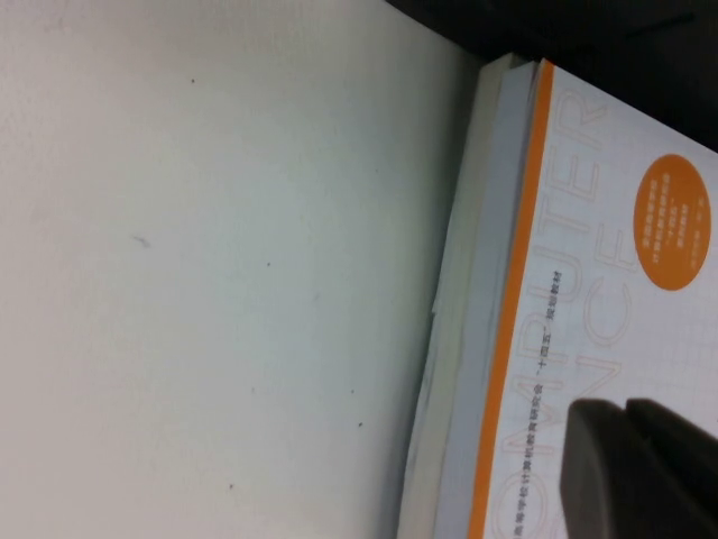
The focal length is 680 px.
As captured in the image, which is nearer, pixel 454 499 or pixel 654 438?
pixel 654 438

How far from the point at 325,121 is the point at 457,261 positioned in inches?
2.84

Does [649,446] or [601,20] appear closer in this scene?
[649,446]

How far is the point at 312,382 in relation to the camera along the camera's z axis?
0.805 ft

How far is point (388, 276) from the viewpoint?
26.8cm

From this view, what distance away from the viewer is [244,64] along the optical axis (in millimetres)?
237

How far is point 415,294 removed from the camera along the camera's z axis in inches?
10.79

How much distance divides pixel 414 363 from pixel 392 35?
0.131 m

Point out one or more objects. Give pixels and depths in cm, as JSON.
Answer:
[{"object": "cover", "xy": [583, 281], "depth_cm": 25.2}]

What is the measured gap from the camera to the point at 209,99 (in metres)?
0.229

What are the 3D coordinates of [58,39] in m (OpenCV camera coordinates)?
(-0.087, -0.071, 0.202)

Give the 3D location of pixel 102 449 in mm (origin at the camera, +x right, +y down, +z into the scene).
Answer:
(-75, 51, 203)

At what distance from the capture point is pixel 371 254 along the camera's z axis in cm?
26.4

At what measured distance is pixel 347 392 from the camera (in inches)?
9.99

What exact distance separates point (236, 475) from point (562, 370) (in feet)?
0.395

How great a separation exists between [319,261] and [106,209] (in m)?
0.077

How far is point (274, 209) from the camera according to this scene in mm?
241
